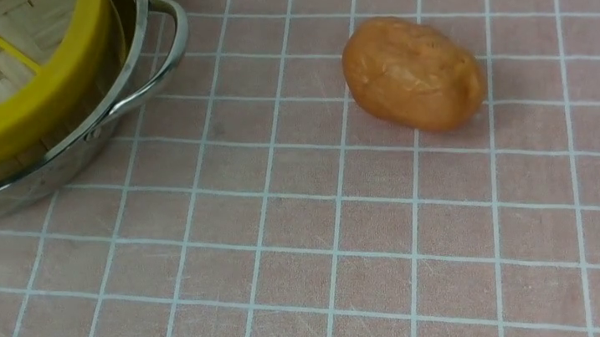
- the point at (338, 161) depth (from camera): 51.0 cm
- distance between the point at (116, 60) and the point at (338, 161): 16.1 cm
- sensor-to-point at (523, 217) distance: 48.0 cm
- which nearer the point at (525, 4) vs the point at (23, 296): The point at (23, 296)
